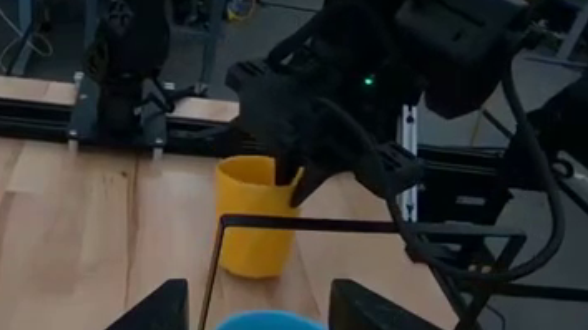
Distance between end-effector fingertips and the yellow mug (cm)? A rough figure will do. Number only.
41
